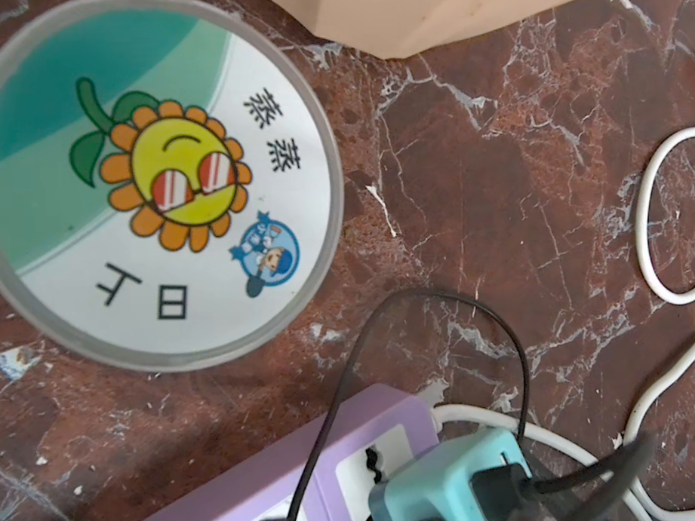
What's the camera's distance to the spot at pixel <515, 69>? Round it. Reply in plain English. Answer: 12 inches, roughly.
What's the camera's distance to the spot at pixel <54, 317>? Round it. Reply in plain English. Answer: 4 inches, roughly.
What's the camera's distance to the spot at pixel <684, 202>? Round it. Reply in plain English. Answer: 14 inches, roughly.
What's the camera's distance to the spot at pixel <18, 260>? Round it. Reply in plain English. Answer: 4 inches, roughly.
What's the camera's distance to the spot at pixel <135, 280>? Round it. Reply in plain English. Answer: 5 inches, roughly.
What's the camera's distance to the spot at pixel <613, 283>? Round it. Reply in plain English. Answer: 13 inches, roughly.
what's the real distance the spot at pixel <18, 260> to the spot at pixel <201, 449>
Round it. Reply in plain English. Answer: Approximately 5 inches.
